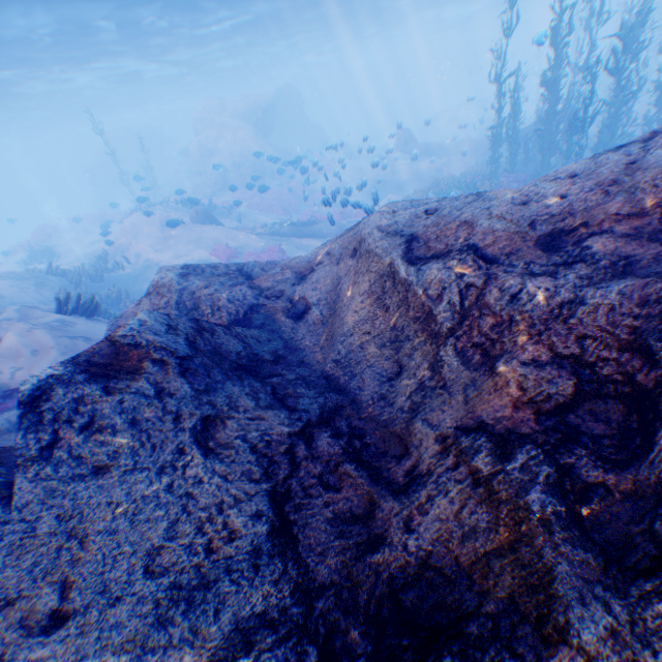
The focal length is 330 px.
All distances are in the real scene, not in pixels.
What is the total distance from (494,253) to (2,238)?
7920cm

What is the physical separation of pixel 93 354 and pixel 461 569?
12.2 ft

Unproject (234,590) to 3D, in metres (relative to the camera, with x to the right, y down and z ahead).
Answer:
(-0.67, 1.81, 2.31)

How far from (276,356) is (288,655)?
9.45ft

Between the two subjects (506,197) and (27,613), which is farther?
(506,197)

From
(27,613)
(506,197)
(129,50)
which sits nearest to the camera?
(27,613)

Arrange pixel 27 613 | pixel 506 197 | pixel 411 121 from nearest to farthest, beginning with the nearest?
pixel 27 613, pixel 506 197, pixel 411 121

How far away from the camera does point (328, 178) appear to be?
3134 centimetres

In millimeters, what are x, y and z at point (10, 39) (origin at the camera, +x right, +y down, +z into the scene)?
(-17772, -16164, 18375)

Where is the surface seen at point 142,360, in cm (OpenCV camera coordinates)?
(-193, 30, 338)

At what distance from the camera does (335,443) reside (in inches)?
133

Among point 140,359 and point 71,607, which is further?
point 140,359

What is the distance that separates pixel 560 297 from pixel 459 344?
96cm

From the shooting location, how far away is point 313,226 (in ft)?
62.2

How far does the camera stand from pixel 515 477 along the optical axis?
2.51 metres

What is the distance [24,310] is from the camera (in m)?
7.79

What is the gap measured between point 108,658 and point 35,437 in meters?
1.72

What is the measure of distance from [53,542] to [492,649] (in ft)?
10.1

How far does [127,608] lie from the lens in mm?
2268

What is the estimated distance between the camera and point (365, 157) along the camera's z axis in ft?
116

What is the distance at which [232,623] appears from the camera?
2.18 m

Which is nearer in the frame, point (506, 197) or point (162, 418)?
point (162, 418)

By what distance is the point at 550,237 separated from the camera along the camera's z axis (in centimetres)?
363
